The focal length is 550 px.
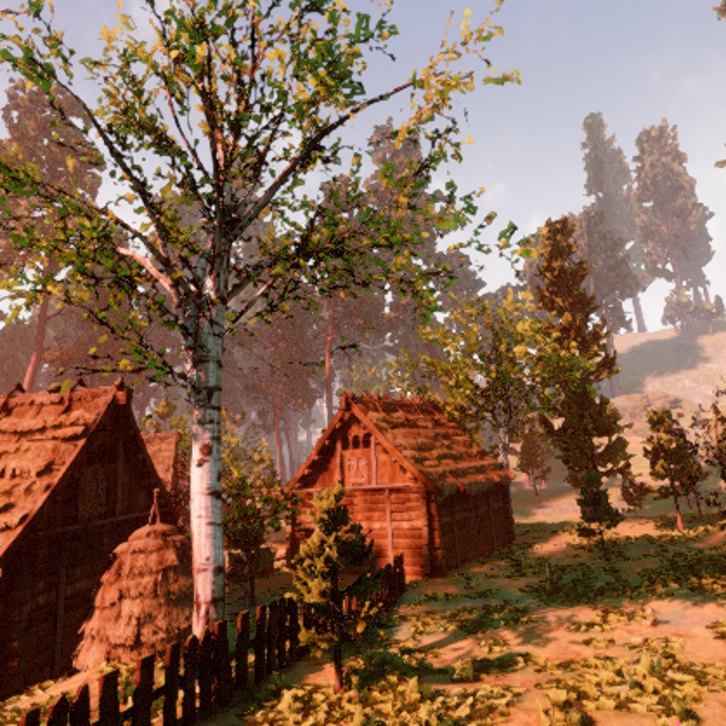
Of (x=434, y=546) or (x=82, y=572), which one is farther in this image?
(x=434, y=546)

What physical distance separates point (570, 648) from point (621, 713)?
5.65m

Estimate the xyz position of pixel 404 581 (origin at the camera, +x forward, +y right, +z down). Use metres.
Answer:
(21.43, 1.73, 8.04)

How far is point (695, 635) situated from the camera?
13.1m

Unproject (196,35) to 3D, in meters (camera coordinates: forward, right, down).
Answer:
(9.85, -2.92, -5.89)

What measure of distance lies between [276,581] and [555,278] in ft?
100

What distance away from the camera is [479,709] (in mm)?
9286

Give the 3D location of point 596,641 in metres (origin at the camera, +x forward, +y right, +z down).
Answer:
(13.73, 5.86, 6.82)

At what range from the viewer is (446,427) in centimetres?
3091

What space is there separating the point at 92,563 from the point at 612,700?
15.1 m

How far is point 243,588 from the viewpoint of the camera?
25.4 m

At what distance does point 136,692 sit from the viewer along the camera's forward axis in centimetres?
912

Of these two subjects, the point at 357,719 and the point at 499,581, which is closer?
the point at 357,719

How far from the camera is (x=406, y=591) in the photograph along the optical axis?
21378mm

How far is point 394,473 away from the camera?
25.4 meters

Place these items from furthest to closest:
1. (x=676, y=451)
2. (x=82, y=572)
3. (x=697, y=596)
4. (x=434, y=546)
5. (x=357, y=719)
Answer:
(x=676, y=451) → (x=434, y=546) → (x=82, y=572) → (x=697, y=596) → (x=357, y=719)

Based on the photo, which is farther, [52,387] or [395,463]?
[395,463]

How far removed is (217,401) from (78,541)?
8085 millimetres

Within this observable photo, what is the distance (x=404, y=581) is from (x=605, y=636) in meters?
8.71

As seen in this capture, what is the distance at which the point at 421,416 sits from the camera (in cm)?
2988

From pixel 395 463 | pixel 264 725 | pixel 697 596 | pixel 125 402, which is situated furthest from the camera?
pixel 395 463

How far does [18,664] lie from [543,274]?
40317mm

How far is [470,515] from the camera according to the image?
1045 inches
